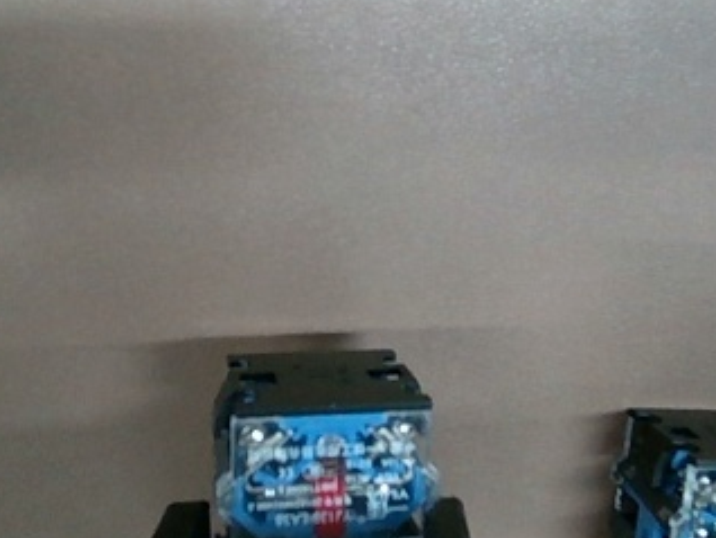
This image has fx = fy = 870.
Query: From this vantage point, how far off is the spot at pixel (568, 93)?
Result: 17 centimeters
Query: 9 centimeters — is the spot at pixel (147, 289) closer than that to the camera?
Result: No
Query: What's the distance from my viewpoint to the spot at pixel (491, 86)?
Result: 17 centimeters
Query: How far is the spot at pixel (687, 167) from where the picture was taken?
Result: 18 centimeters
